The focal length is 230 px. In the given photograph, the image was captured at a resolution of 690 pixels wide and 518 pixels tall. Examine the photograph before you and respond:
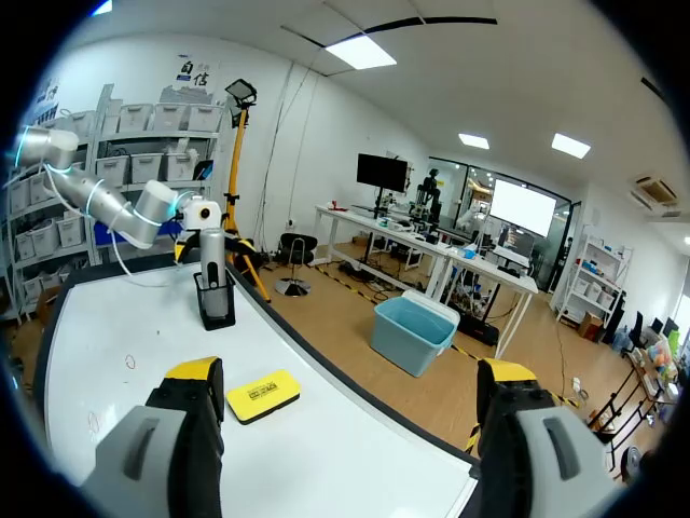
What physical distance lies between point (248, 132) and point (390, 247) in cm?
302.9

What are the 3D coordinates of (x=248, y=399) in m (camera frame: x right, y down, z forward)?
(-0.140, 0.186, 0.249)

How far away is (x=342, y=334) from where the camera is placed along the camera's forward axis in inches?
67.06

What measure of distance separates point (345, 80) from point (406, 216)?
228.6 cm

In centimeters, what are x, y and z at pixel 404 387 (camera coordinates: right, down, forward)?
(34.5, 78.7, 126.5)

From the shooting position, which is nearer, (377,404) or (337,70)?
(377,404)

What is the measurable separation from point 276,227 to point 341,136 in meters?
1.69

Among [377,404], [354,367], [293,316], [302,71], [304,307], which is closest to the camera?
[377,404]

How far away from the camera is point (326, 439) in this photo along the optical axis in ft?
0.79

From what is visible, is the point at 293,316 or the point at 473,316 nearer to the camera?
the point at 293,316

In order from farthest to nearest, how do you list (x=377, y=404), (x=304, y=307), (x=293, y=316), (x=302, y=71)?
(x=302, y=71)
(x=304, y=307)
(x=293, y=316)
(x=377, y=404)

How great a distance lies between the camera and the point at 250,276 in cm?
207.6

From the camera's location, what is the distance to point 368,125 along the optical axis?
11.071 feet

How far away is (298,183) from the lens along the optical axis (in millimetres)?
2863

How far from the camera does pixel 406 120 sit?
3774mm

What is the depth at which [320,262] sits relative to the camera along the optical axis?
2.94 metres

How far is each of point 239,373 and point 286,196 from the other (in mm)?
2781

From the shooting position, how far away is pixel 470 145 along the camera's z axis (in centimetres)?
400.7

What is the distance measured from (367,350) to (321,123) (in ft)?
9.50

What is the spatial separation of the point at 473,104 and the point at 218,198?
139.66 inches

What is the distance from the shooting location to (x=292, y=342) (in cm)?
42.3

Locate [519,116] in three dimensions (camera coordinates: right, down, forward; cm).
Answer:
(233.4, -205.1, 197.4)

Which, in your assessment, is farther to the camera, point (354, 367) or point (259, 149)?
point (259, 149)
